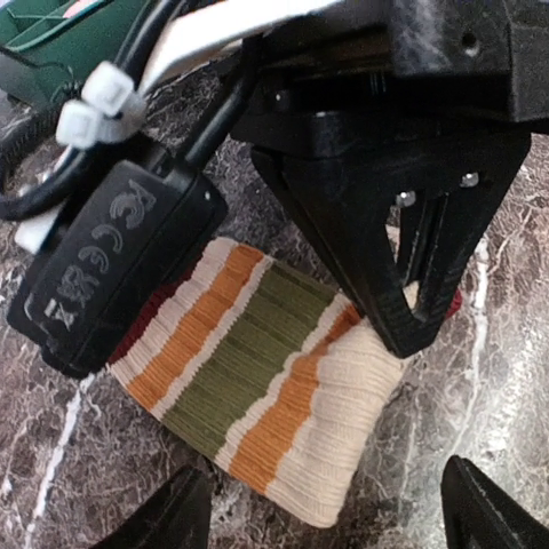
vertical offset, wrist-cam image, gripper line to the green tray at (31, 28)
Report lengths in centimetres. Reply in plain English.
In the end effector's frame, the green tray's up/down displacement from the approach line is 19.0 cm up.

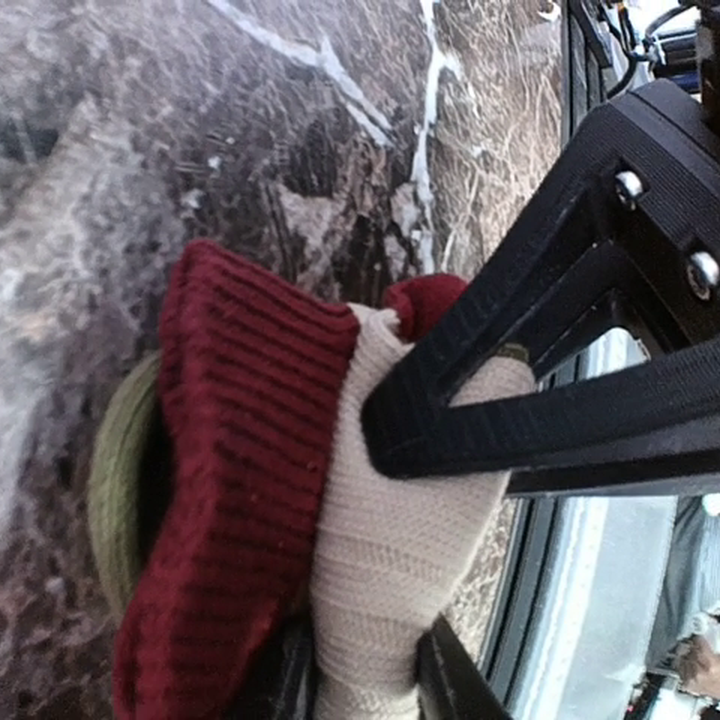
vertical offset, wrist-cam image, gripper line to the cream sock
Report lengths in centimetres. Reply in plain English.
In the end effector's frame, the cream sock's up/down displacement from the approach line is 2.5 cm up.

